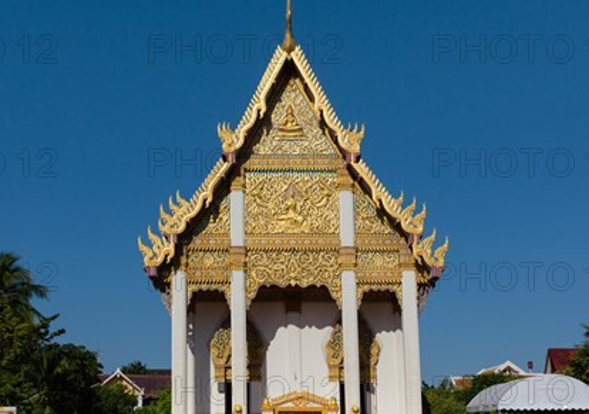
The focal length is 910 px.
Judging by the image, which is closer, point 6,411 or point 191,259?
point 6,411

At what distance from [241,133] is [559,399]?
36.7 feet

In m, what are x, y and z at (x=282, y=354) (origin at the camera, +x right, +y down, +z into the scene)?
(-0.37, 4.48, 27.39)

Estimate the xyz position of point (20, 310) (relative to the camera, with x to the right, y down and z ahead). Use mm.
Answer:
(-12526, 4750, 41259)

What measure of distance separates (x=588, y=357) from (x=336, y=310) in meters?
19.2

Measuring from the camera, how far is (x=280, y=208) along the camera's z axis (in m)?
25.8

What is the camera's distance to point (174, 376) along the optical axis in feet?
79.5

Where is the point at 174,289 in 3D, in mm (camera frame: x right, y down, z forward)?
(-3326, 2283, 24998)

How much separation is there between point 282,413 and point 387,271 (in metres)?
6.72

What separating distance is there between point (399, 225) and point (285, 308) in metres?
4.67

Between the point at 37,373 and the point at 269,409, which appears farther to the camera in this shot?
the point at 37,373

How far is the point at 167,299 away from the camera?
84.3ft

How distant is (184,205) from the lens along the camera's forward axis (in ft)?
83.5

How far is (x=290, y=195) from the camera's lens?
85.0 feet

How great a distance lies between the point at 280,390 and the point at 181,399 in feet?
12.5

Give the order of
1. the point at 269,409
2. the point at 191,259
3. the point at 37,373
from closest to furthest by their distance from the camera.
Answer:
the point at 269,409
the point at 191,259
the point at 37,373

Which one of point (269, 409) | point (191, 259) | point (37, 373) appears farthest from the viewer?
point (37, 373)

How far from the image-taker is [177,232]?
25047 mm

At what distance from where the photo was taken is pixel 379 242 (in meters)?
25.7

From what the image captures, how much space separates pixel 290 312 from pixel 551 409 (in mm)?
8300

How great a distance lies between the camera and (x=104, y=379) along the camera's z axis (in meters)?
69.7

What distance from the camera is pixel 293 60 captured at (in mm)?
26675
